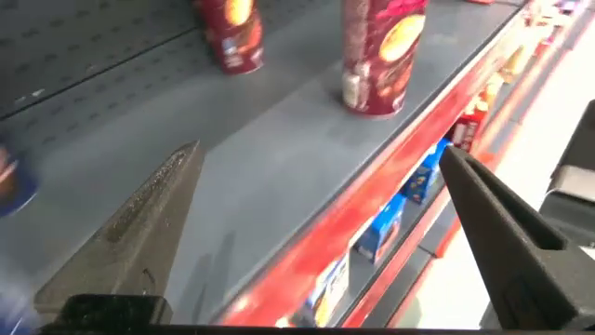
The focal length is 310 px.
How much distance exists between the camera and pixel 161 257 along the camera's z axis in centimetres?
8.8

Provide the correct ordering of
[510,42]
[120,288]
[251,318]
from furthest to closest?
[510,42] → [251,318] → [120,288]

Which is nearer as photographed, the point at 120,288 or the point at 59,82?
the point at 120,288

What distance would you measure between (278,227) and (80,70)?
0.244m

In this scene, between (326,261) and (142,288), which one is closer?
(142,288)

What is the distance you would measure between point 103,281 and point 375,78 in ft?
0.870

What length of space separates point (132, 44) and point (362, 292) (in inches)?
19.94

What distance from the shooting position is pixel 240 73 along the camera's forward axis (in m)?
0.364

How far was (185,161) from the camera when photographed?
10.8 centimetres

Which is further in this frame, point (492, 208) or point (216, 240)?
point (216, 240)

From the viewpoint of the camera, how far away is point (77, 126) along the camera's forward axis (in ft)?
0.966

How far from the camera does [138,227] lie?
0.081 metres

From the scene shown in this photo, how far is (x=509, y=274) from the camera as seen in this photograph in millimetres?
82

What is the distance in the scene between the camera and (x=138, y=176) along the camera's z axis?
259 mm

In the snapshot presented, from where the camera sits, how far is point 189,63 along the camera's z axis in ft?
1.181

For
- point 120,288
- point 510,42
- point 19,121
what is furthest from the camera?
point 510,42

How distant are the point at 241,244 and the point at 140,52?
0.800ft

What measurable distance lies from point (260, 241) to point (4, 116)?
25.0 centimetres

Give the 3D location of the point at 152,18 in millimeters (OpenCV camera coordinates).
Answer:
(-149, -158, 312)

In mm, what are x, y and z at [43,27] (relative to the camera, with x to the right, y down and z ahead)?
(-212, -119, 250)

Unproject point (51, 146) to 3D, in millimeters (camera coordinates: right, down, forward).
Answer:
(-226, -21, 275)

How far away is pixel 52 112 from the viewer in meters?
0.279

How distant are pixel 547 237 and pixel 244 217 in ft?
0.590
